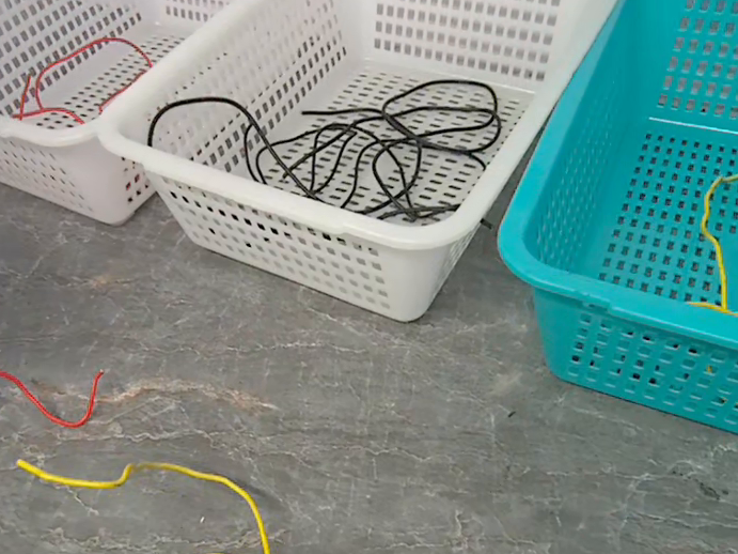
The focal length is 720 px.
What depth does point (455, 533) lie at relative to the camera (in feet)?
1.244

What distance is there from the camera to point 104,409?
44.6 centimetres

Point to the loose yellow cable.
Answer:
[265, 543]

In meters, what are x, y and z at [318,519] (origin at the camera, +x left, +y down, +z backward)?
(0.029, 0.126, -0.386)

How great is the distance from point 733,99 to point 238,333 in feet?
1.366

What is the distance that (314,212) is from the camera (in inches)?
15.72

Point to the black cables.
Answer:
(379,147)

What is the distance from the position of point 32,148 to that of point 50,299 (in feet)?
0.340

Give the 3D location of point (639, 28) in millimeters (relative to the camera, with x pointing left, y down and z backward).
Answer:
(-199, -170, -583)

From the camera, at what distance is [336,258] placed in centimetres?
44.1

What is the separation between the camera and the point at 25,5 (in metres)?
0.679

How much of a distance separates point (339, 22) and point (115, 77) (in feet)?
0.772

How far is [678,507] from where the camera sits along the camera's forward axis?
38.7 centimetres

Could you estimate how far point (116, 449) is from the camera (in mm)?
422

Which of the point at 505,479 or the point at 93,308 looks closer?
the point at 505,479

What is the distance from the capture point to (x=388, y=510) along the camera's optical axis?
0.390 m

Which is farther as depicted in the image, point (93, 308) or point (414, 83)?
point (414, 83)

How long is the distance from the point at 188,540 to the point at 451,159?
347 millimetres

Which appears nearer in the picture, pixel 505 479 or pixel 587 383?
pixel 505 479
